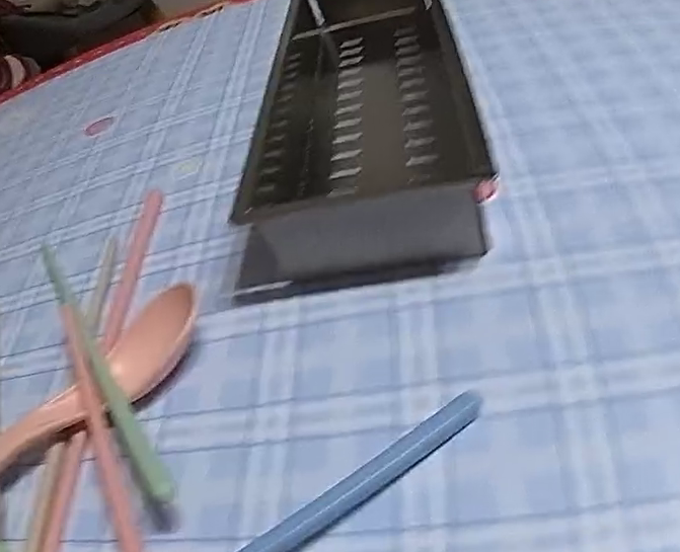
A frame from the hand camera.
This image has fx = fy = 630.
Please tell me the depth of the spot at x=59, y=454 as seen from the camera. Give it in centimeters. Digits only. 21.3
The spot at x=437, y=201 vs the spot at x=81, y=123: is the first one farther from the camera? no
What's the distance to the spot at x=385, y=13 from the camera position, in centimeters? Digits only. 43.0
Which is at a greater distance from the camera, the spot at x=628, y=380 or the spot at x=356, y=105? spot at x=356, y=105
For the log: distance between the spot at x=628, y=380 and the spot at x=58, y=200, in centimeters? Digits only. 34.8
